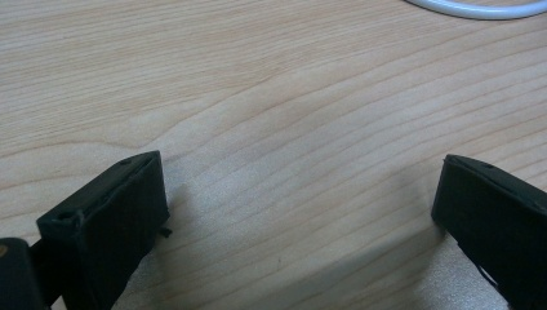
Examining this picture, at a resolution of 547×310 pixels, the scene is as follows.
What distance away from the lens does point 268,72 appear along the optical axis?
127mm

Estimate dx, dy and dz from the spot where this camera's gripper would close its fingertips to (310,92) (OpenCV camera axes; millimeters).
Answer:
(6, -35, 10)

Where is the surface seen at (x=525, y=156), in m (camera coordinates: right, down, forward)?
(0.100, 0.001, 0.110)

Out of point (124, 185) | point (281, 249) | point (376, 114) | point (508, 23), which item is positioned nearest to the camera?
point (124, 185)

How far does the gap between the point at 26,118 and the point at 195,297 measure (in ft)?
0.34

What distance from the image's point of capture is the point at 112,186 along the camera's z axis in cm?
6.2

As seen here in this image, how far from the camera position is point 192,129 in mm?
115

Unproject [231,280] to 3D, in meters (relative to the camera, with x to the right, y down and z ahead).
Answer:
(-0.014, 0.042, 0.093)

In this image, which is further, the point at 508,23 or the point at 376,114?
the point at 508,23

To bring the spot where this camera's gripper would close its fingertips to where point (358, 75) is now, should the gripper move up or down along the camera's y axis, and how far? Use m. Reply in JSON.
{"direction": "up", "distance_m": 0.044}

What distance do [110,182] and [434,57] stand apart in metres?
0.14

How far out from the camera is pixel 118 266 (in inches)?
2.44

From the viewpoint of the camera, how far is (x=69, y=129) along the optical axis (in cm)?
11.4

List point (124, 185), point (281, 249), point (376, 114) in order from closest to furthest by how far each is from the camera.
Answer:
point (124, 185) → point (281, 249) → point (376, 114)

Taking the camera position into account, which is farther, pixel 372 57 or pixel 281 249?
pixel 372 57

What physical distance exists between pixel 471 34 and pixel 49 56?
8.06 inches

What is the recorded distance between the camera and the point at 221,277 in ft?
0.31

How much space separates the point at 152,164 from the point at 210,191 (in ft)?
0.10

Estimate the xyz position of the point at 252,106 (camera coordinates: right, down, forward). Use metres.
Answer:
(-0.009, -0.021, 0.120)

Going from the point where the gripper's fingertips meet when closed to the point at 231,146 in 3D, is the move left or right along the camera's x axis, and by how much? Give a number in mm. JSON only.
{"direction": "left", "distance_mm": 26}

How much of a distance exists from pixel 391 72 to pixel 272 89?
0.06 m

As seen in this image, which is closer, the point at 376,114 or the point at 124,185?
the point at 124,185

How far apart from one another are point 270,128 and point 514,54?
12.5 cm

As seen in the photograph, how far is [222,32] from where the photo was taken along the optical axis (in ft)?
0.45

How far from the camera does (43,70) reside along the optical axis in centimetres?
12.6

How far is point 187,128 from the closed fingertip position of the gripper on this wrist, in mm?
49

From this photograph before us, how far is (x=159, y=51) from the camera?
13.2 centimetres
